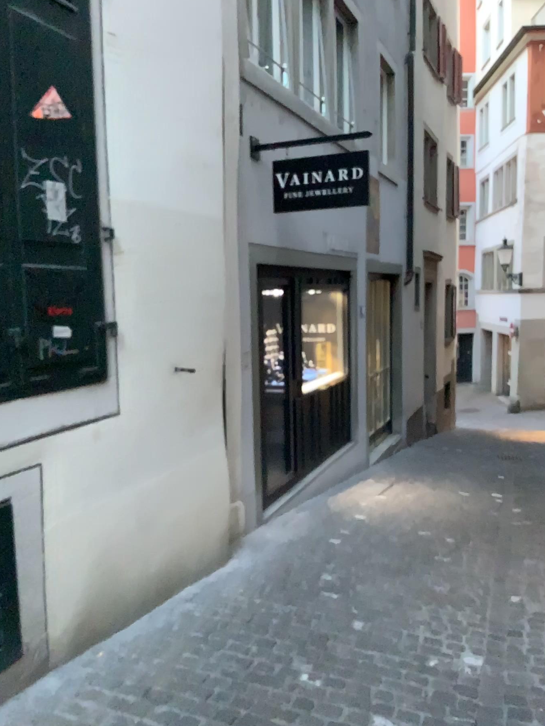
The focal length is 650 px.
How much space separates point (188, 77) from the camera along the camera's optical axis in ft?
11.4

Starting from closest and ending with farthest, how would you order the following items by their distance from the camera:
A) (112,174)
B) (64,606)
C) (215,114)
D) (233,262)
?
(64,606), (112,174), (215,114), (233,262)

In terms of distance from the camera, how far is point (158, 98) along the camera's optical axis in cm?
322

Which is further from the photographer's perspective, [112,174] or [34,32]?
[112,174]

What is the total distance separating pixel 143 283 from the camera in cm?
318

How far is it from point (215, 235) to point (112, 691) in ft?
8.06

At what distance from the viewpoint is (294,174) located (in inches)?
193

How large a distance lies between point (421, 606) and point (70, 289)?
252 cm

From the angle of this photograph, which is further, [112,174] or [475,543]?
[475,543]

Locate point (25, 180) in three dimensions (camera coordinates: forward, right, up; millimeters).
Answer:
(2431, -924, 682)

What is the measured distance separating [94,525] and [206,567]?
132cm

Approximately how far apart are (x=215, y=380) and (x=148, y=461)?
36.2 inches

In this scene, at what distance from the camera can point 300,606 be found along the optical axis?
3.50m

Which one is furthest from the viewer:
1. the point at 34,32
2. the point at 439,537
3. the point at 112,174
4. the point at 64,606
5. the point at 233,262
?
the point at 439,537

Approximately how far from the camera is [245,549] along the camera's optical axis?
14.7ft

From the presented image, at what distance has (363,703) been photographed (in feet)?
8.50

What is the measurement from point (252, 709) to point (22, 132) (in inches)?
91.9

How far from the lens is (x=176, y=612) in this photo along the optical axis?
11.0 feet

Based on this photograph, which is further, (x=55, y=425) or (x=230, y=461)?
(x=230, y=461)

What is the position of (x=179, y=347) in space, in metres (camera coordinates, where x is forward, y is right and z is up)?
(3.52, -0.50, 0.09)

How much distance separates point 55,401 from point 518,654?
243 cm

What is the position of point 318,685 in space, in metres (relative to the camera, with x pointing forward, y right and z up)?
(2.70, 0.19, -1.33)

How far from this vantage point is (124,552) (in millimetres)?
3131
